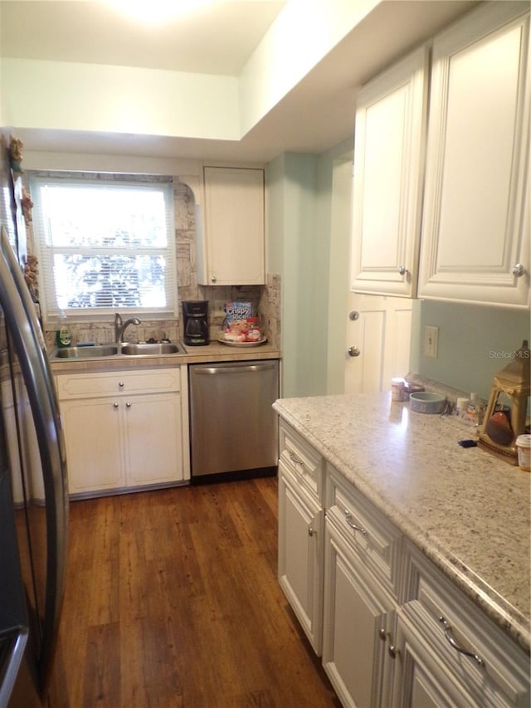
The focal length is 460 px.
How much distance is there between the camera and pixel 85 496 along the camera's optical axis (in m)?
2.97

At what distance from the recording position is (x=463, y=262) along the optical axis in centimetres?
129

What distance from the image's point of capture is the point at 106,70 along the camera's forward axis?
2.41 metres

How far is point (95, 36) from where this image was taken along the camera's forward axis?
210cm

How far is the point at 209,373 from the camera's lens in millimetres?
2979

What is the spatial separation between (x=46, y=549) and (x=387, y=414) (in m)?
1.25

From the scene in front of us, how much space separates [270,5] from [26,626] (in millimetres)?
2226

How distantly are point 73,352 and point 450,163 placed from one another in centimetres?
267

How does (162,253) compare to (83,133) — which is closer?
(83,133)

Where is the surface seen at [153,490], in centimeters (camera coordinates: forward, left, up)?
(309, 76, -93)

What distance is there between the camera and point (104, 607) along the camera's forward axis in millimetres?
2020

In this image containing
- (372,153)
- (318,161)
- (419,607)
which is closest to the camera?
(419,607)

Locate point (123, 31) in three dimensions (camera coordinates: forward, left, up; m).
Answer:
(2.04, 0.64, 1.45)

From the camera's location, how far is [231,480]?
10.5 feet

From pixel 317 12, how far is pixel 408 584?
1834mm

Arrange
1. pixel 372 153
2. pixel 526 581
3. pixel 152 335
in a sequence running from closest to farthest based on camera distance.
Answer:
pixel 526 581 < pixel 372 153 < pixel 152 335

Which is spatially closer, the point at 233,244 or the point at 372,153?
the point at 372,153

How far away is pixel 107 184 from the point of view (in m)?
3.21

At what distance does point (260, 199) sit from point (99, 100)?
120 centimetres

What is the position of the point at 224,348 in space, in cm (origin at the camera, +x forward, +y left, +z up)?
(316, 28, 4)

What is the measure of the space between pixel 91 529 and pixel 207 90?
257 cm

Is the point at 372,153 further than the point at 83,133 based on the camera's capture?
No

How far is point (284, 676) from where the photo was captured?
5.49ft
